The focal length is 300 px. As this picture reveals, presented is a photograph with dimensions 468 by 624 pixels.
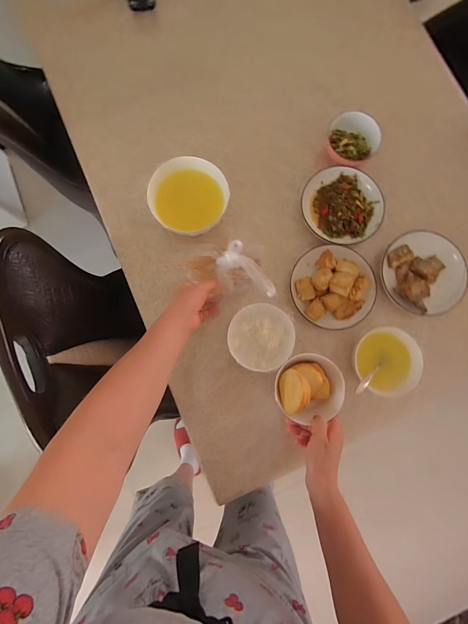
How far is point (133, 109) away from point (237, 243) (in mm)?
424

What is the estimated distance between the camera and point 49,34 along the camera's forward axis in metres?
0.686

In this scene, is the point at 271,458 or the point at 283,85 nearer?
the point at 271,458

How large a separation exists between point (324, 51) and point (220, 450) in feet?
3.072

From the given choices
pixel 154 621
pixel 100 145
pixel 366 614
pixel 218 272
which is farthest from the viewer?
pixel 100 145

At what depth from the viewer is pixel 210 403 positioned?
610 millimetres

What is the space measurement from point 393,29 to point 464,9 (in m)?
0.537

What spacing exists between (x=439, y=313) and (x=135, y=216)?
67.2cm

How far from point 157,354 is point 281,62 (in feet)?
2.459

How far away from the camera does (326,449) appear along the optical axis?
1.588 ft

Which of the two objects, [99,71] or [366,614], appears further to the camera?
[99,71]

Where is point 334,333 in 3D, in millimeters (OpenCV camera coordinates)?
(212, 46, 635)

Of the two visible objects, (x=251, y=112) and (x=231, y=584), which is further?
(x=251, y=112)

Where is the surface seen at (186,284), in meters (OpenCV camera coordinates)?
(-0.086, -0.050, 0.542)

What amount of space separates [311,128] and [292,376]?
1.882 feet

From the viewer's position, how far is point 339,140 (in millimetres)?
643

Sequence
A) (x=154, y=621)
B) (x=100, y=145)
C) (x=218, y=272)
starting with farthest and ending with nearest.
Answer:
1. (x=100, y=145)
2. (x=218, y=272)
3. (x=154, y=621)

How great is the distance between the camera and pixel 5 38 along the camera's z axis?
67.73 inches

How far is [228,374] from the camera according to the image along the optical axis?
0.619 meters

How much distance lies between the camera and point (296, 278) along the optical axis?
2.030 feet

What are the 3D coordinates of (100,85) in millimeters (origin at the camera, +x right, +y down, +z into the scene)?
(-304, -515, 684)

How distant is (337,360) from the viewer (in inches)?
25.27

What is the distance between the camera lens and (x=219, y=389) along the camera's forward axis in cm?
61.5
